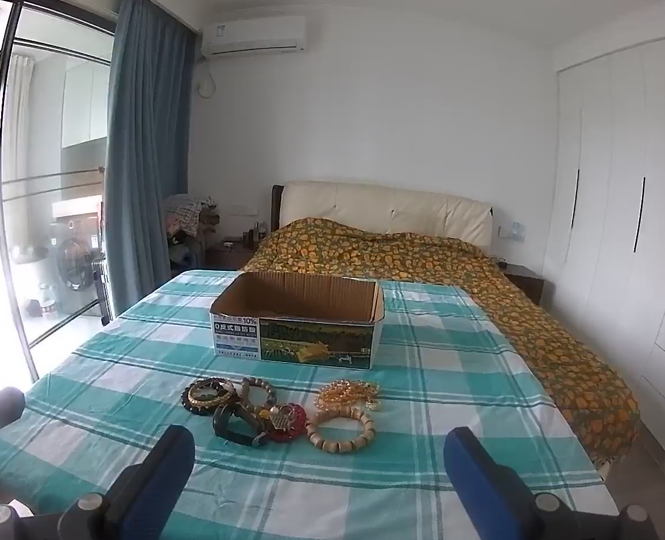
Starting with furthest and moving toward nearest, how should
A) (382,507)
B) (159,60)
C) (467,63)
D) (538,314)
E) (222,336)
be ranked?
1. (467,63)
2. (159,60)
3. (538,314)
4. (222,336)
5. (382,507)

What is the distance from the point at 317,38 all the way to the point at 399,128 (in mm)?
1038

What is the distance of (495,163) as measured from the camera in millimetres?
2665

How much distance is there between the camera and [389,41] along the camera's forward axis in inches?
97.10

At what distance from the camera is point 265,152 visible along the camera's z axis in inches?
109.34

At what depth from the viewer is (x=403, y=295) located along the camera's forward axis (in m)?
0.945

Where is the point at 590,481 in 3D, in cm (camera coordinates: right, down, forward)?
(34.2, 25.1, 30.2)

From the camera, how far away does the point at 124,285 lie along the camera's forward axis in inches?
74.53

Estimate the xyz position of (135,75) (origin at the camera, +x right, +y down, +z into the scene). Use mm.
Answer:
(-1168, -1269, 1700)

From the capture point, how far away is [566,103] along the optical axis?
2.332 metres

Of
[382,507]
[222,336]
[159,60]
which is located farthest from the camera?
[159,60]

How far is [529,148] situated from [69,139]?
3.925m

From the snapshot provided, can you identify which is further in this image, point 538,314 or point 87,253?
point 87,253

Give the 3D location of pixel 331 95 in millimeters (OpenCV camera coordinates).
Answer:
(7, -1429, 2624)

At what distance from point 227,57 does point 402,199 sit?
1923 millimetres

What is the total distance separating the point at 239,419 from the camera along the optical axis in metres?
0.424

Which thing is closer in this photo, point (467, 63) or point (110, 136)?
point (110, 136)

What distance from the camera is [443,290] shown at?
103.1cm

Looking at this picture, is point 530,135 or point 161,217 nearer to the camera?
point 161,217

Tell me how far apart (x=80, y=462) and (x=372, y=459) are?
36.2 cm

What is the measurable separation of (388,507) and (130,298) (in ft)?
6.805

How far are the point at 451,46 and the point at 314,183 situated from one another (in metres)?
1.718

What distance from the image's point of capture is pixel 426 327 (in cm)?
75.3
